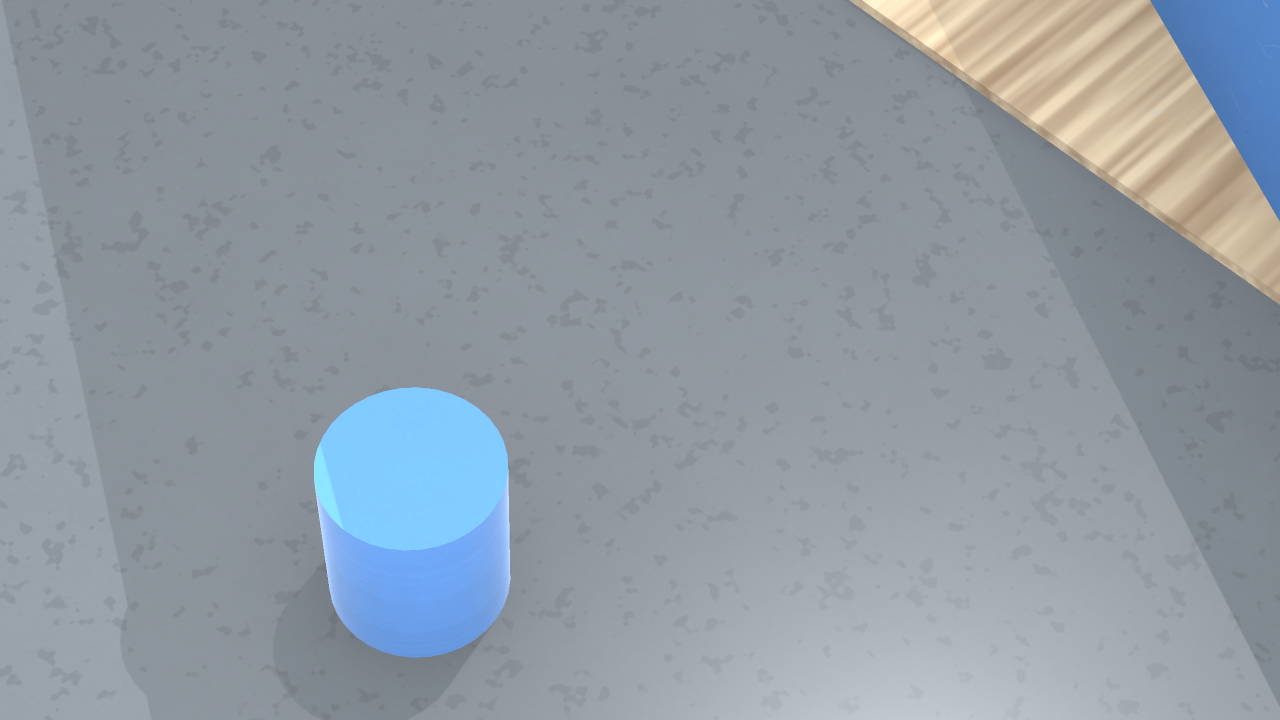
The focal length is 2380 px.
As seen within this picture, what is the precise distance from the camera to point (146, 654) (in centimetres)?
31.0

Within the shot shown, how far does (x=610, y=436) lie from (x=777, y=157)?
5.8cm

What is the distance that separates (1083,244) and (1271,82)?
3.6 cm

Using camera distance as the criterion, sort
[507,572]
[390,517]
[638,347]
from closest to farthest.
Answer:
[390,517] < [507,572] < [638,347]

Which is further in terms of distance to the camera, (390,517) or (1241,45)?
(1241,45)

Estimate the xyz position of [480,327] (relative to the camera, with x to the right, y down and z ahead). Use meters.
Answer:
(-0.023, -0.005, 0.343)

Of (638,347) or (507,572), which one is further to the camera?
(638,347)

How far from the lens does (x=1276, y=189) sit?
356 millimetres

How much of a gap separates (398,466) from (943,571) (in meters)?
0.08

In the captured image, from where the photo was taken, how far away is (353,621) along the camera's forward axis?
1.016 ft

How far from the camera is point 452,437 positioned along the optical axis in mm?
299

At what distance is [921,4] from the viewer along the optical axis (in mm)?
381

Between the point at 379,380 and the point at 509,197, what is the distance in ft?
0.12

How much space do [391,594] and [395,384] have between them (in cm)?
4.6

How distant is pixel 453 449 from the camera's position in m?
0.30

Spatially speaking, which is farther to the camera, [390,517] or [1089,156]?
[1089,156]

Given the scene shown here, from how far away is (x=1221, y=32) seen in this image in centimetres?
36.2

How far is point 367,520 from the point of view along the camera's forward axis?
0.29m

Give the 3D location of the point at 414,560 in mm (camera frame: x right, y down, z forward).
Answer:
(-28, 25, 291)

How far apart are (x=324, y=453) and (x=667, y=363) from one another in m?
0.06

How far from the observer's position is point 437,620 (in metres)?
0.30

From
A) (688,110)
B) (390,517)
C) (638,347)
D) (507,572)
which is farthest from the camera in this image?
(688,110)

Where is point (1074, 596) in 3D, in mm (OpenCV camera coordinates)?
(59, 32, 320)
